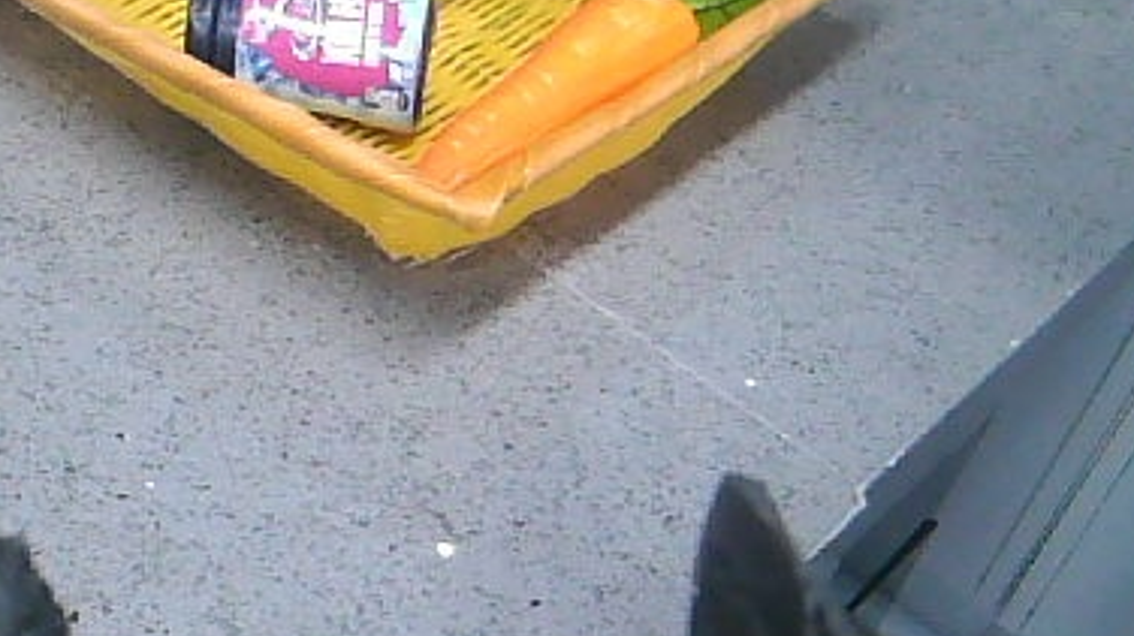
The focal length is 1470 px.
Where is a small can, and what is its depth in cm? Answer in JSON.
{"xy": [336, 46], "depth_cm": 47.4}
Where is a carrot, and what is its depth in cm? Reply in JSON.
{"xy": [637, 25], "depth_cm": 50.2}
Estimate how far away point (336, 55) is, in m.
0.47
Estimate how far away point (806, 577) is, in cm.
10.5
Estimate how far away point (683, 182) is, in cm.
51.8
